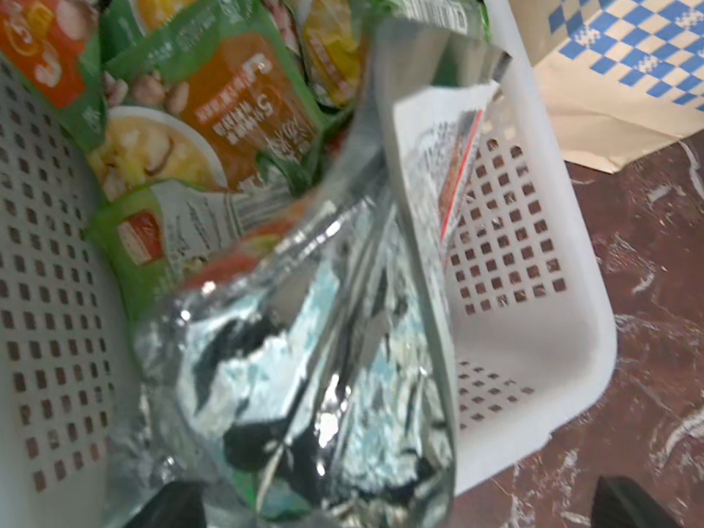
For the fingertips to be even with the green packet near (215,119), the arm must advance 7 inches.
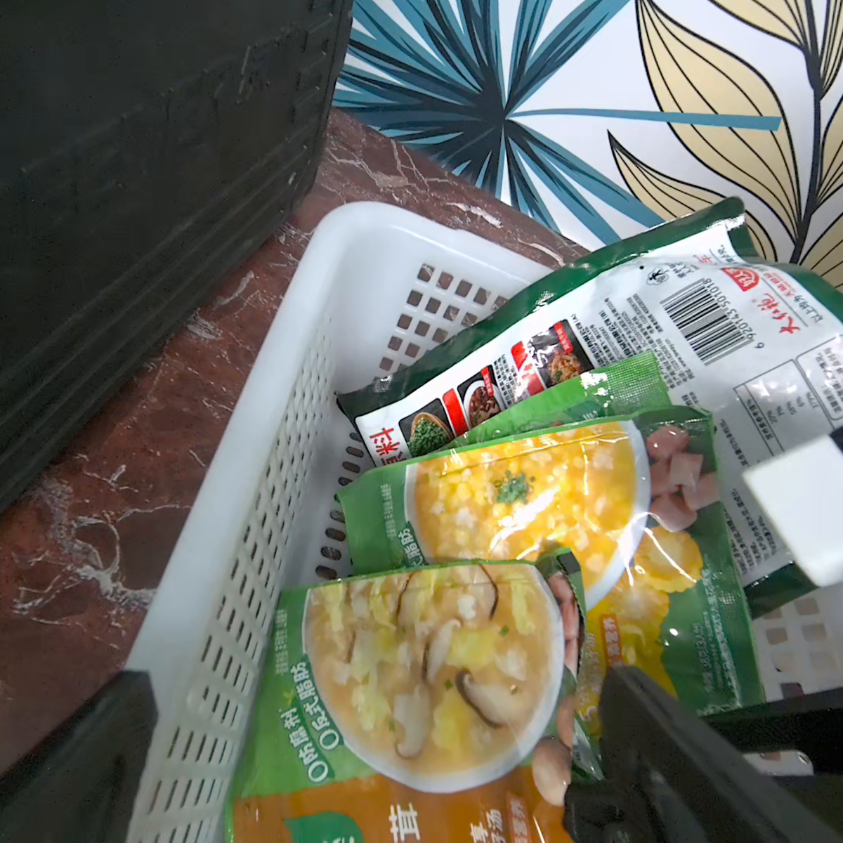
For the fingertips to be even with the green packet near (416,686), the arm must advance 2 inches.
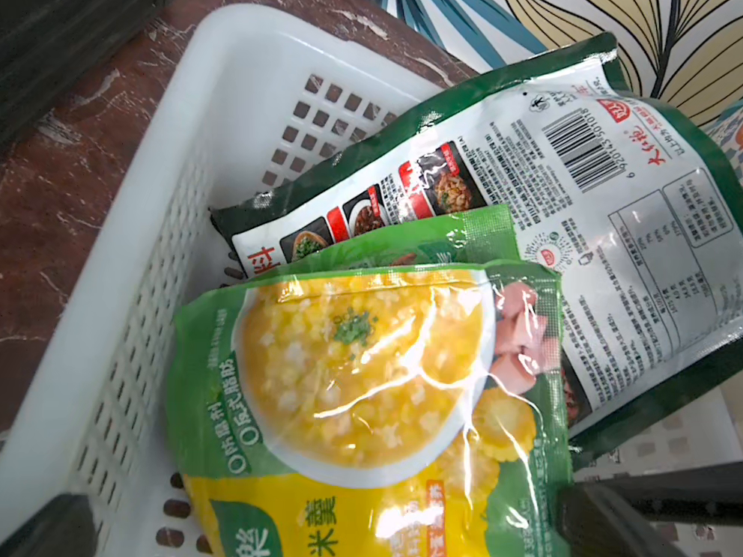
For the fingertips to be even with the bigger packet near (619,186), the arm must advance 5 inches.
